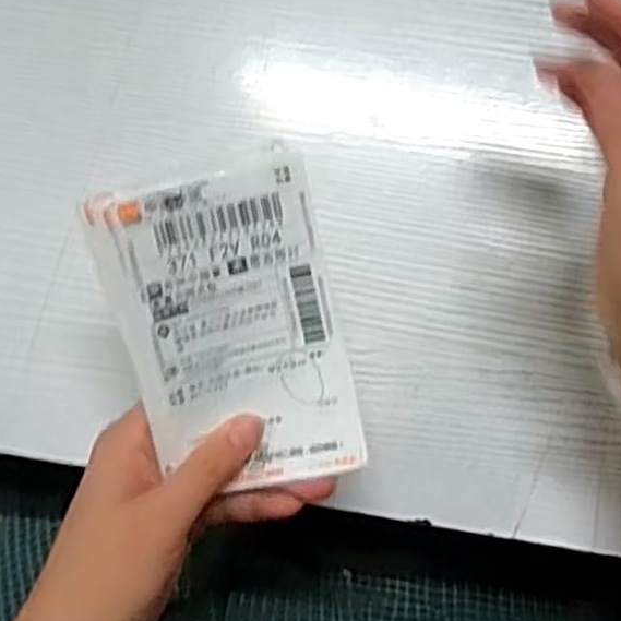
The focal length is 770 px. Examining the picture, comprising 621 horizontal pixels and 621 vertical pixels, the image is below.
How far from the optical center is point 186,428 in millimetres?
331

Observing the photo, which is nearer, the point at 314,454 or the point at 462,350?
the point at 314,454

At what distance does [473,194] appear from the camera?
40.6cm

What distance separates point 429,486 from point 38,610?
0.596 ft

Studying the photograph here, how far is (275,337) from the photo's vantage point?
0.33 meters

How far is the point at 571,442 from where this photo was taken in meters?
0.40

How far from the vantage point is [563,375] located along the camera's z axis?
0.40 metres

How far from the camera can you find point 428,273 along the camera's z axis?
0.41 meters

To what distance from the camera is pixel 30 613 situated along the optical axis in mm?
320

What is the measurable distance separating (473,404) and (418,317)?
5.3cm

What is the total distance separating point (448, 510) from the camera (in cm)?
39.8

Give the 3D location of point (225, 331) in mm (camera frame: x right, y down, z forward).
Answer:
(-34, 7, 324)

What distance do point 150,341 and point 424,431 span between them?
15.7 cm

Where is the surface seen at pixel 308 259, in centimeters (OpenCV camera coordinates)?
(0.0, -2.2, 31.9)

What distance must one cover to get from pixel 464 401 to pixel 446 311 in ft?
0.15

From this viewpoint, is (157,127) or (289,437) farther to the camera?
(157,127)

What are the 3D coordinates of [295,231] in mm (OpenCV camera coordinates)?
(-6, -33, 316)

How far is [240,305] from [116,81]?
0.599 ft

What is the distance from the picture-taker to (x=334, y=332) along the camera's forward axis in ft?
1.07

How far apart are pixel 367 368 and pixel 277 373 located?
0.08m
